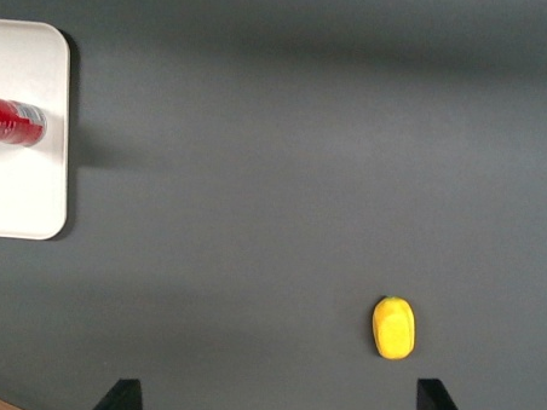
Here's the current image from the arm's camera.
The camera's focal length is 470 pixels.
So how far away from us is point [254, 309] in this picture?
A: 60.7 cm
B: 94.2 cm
A: 60.7 cm
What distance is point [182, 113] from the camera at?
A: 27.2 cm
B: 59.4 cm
B: 59.4 cm
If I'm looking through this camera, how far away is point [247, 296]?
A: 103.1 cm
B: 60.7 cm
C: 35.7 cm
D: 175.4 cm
B: 60.7 cm
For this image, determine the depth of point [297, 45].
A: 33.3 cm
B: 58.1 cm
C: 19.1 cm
B: 58.1 cm
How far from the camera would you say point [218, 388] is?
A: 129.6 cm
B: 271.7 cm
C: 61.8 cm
C: 61.8 cm
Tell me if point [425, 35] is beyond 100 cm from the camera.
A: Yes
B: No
B: No
